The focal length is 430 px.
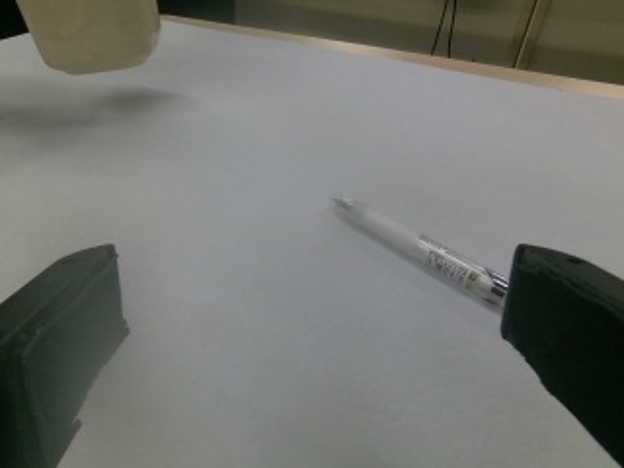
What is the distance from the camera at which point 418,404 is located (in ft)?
0.485

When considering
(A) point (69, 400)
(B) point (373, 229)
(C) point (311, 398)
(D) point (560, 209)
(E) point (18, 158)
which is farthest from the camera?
(E) point (18, 158)

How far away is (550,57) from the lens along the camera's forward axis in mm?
1314

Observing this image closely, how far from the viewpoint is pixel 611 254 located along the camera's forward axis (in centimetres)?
21.1

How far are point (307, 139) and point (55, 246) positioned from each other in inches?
6.74

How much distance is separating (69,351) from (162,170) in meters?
0.206

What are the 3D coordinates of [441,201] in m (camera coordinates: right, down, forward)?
(0.070, -0.018, 0.240)

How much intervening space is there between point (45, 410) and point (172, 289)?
0.404ft

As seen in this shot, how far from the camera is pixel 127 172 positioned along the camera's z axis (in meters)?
0.255

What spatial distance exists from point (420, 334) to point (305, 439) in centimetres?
6.2

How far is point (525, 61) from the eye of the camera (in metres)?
1.339

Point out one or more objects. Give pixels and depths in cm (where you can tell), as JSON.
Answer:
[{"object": "cup", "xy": [94, 32]}, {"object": "pen", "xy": [420, 246], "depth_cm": 20.0}]

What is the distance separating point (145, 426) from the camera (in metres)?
0.136

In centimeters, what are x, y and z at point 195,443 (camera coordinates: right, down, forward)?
(-3.7, 6.7, 13.3)

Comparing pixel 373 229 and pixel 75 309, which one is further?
pixel 373 229

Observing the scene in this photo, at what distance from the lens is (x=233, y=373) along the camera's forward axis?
153 mm

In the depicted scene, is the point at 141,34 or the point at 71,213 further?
the point at 141,34

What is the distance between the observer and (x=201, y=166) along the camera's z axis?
0.862 ft
